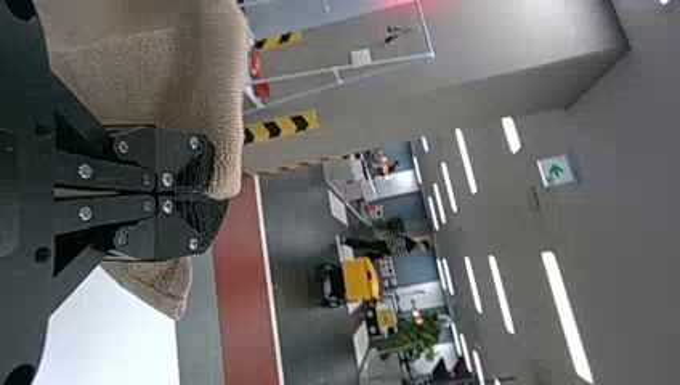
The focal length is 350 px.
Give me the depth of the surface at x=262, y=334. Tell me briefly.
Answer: Estimated at 2.70 metres.
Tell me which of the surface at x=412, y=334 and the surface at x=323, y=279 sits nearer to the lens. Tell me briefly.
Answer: The surface at x=323, y=279 is nearer.
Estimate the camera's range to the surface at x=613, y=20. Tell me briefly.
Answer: About 2.05 metres.
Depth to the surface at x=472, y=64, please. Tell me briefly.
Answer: Somewhere near 2.14 metres.
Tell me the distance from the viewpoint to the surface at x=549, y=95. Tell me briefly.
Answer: Somewhere near 2.50 metres.
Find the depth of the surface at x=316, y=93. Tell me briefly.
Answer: 2.28 metres, roughly.
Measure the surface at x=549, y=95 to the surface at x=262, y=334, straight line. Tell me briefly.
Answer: My estimate is 2.79 metres.
